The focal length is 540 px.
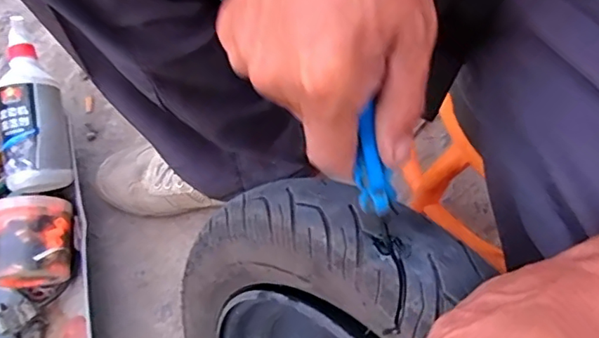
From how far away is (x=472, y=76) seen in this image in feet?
1.02

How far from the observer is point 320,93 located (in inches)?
8.27

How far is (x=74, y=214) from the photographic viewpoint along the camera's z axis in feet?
2.10

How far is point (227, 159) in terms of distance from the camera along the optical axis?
566 mm

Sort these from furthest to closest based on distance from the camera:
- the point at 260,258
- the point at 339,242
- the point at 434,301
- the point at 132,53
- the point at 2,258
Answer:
the point at 2,258, the point at 132,53, the point at 260,258, the point at 339,242, the point at 434,301

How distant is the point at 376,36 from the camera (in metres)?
0.21

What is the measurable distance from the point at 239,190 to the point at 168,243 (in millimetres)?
129

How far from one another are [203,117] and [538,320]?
33.4cm

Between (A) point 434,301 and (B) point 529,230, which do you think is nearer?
(A) point 434,301

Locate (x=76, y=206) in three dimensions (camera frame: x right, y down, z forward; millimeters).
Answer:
(-263, 43, 641)

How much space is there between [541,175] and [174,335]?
0.45 metres

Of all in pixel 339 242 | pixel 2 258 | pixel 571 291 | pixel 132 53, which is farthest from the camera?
pixel 2 258

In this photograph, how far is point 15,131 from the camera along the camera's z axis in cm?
60.6

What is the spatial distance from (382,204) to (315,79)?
0.277ft

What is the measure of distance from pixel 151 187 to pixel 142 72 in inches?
10.04

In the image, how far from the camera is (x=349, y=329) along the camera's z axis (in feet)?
1.03

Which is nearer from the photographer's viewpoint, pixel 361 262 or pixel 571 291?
pixel 571 291

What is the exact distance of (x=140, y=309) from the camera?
0.62 m

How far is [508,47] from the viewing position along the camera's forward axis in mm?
304

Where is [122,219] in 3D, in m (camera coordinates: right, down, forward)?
(-0.218, 0.062, 0.671)

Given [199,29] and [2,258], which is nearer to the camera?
[199,29]

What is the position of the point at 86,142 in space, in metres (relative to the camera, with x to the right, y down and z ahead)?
(-0.285, -0.036, 0.723)

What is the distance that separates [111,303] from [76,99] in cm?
29.0
